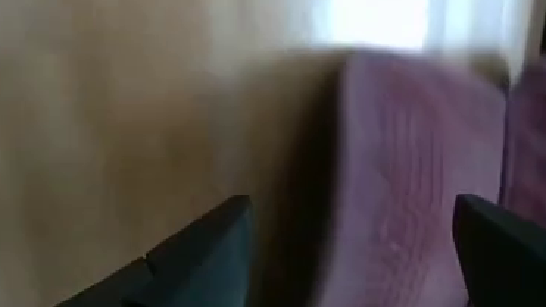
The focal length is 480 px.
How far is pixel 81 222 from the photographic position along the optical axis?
0.349 feet

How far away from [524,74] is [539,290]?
0.154 meters

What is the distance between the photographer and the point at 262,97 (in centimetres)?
13.3

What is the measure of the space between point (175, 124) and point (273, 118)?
32 mm

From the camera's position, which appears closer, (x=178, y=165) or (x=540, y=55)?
(x=178, y=165)

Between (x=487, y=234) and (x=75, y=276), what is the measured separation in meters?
0.087

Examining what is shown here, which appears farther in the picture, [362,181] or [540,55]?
[540,55]

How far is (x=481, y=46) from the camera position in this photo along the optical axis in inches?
8.83

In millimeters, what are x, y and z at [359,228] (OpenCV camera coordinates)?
(22, 19, 122)

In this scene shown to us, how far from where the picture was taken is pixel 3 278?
99mm

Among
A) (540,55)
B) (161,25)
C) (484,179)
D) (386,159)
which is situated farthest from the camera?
(540,55)

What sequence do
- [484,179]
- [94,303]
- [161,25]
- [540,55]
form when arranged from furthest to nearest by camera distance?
1. [540,55]
2. [484,179]
3. [161,25]
4. [94,303]

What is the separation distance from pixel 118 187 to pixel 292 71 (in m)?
0.058

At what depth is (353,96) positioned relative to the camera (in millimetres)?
129

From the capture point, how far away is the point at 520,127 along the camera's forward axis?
182 millimetres

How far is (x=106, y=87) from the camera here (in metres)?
0.101

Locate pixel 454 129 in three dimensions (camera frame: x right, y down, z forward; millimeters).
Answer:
(56, -7, 143)

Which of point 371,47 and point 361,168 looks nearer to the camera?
point 361,168

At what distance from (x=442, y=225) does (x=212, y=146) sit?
2.72 inches

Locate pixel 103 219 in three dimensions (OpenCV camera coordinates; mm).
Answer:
(-37, 15, 110)

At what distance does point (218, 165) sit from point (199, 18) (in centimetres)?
3.9

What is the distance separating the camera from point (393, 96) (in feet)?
0.445

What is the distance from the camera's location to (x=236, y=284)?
9.1 centimetres
